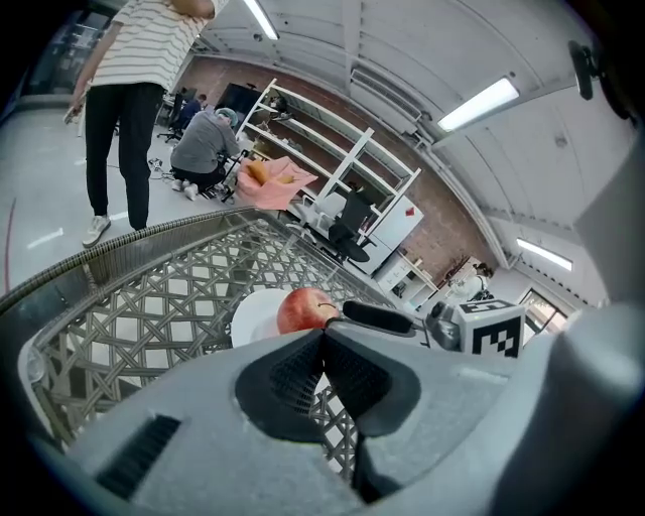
How far back from the lens is pixel [335, 140]? A rough figure will do. Say it as you would aloud.
=> nine feet
How far back from the lens is pixel [382, 127]? A rough figure will do. Say it as you would aloud.
=> eight feet
How far back from the lens is pixel [431, 178]? A rough figure will do. Say it as you would aloud.
=> eight feet
How far back from the lens is pixel [360, 117]? A rough figure will do. Say it as you would aloud.
=> eight feet
How far back from the lens is pixel [392, 277]? A rough figure will do. Say it as you would aloud.
=> nine feet
How far back from the lens is pixel [398, 140]? A rough figure will do. Say it as you would aloud.
=> eight feet
Give me the depth of pixel [412, 245]. A rough figure will do. Say it as you would aloud.
=> ten feet
